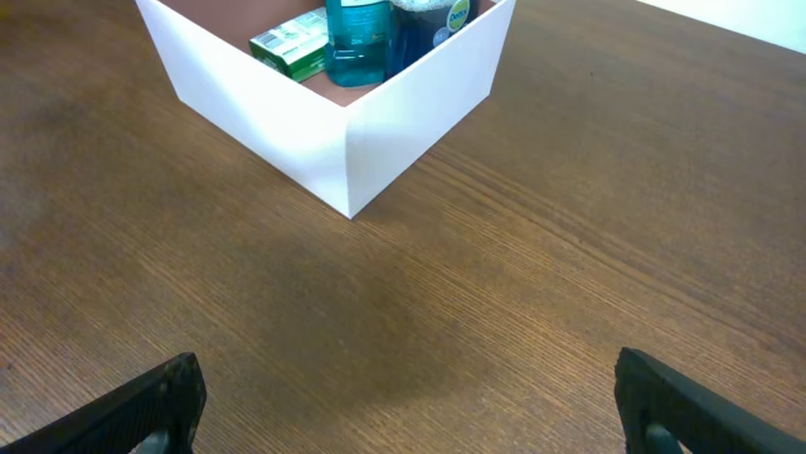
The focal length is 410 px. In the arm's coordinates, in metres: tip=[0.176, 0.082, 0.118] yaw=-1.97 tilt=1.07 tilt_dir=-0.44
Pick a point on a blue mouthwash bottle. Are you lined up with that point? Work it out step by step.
Blue mouthwash bottle: pixel (359, 54)
Going straight down, the gripper lands: below the picture
Offset right in the picture ≈ -0.030 m
Offset up in the picture ≈ 0.290 m
Picture right, in the arm's axes = (cos(yaw), sin(yaw)) = (cos(-1.97), sin(-1.97)) = (-0.389, -0.921)
Picture up, in the arm's axes = (-sin(yaw), cos(yaw)) = (0.921, -0.389)
Move = offset right × picture right + offset up × picture up = -0.030 × (-0.389, -0.921) + 0.290 × (0.921, -0.389) = (0.279, -0.085) m
Target = tip + move = (0.176, 0.082) + (0.279, -0.085) = (0.455, -0.003) m
Length of the move = √(0.279² + (-0.085)²) = 0.292 m
Lined up (within 0.02 m)? 0.292 ≥ 0.02, so no
